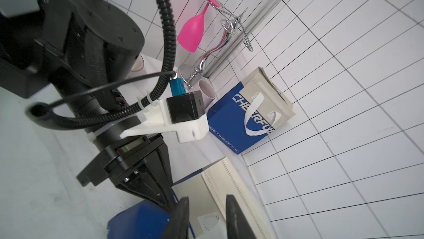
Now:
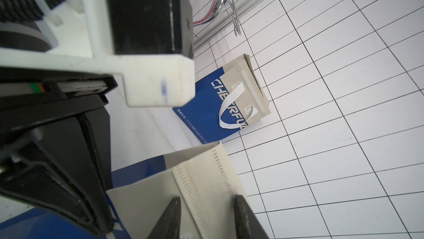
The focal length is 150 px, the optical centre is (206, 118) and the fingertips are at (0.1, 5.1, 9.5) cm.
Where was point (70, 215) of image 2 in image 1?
[155, 201]
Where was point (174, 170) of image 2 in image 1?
[202, 173]
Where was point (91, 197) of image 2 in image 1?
[165, 189]
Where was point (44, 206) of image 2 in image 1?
[144, 197]
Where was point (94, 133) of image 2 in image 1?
[162, 156]
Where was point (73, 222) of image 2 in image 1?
[157, 205]
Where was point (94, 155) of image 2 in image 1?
[164, 168]
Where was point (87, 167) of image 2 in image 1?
[162, 174]
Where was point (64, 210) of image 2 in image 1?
[152, 198]
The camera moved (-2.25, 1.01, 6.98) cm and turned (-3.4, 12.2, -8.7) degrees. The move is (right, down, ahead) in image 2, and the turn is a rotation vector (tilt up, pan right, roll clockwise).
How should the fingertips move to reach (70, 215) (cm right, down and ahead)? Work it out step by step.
Same point in image 1: (155, 201)
Lens distortion: small
Without the rotation = (155, 201) rotated by (3.4, -12.2, 8.7) degrees = (105, 186)
Shift in x = 105 - 70 = 35 px
Pixels from centre = 105 - 206 = -101 px
Depth = (focal length × move right - pixels from centre × move ahead) / shift = (150 × (-2.25) - (-101) × 6.98) / 35 = (-337.5 - (-704.98)) / 35 = 367.48 / 35 = 10.5 cm
Right of the camera ≈ -9.6 cm
Down from the camera ≈ 6.4 cm
Offset = (right, down, depth) - fingertips = (-9.6, 6.4, 10.5) - (0.1, 5.1, 9.5) = (-9.7, 1.3, 1.0) cm
Between the fingers? no
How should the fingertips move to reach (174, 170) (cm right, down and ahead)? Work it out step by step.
Same point in image 1: (202, 173)
Lens distortion: small, but non-square pixels can throw off triangulation
Depth by eye ≈ 8.7 cm
Right of the camera ≈ -1.9 cm
Down from the camera ≈ 2.8 cm
Offset = (right, down, depth) - fingertips = (-1.9, 2.8, 8.7) - (0.1, 5.1, 9.5) = (-2.0, -2.3, -0.8) cm
Between the fingers? no
